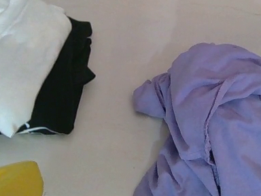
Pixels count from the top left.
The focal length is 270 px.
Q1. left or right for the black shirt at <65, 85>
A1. left

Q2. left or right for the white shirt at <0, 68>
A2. left

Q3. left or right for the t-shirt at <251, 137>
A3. right

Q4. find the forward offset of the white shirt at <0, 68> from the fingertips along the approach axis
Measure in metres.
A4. 0.169

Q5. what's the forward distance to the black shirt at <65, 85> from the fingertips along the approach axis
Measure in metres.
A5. 0.190

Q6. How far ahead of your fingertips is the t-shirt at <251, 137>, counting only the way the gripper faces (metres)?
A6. 0.160

